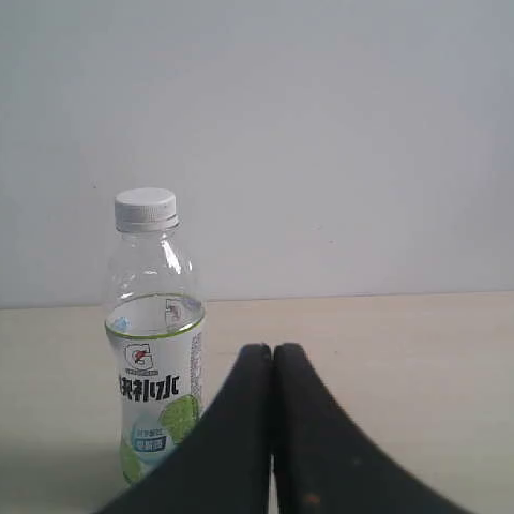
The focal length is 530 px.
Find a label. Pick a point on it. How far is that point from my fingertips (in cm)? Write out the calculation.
Where the fingertips would meet: at (273, 384), depth ≈ 12.0 cm
Label: at (157, 386), depth ≈ 36.2 cm
Forward = object depth - fingertip depth = 36.2 - 12.0 = 24.2 cm
Right of the fingertips ≈ -7.6 cm
Down from the fingertips ≈ 6.9 cm
Straight-line distance = sqrt(forward^2 + right^2 + down^2) = sqrt(24.2^2 + (-7.6)^2 + 6.9^2) = 26.3 cm
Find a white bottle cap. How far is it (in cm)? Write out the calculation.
Position in the image: (146, 209)
Edge pixels: (115, 213), (175, 206)
Size in the image = sqrt((175 - 115)^2 + (213 - 206)^2) = 60 px
Actual size ≈ 3.9 cm
Depth = focal length * actual size / size in the image = 530 * 3.9 / 60 = 34.5 cm
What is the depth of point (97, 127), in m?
0.62
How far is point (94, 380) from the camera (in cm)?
55.4
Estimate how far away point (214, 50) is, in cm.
58.9
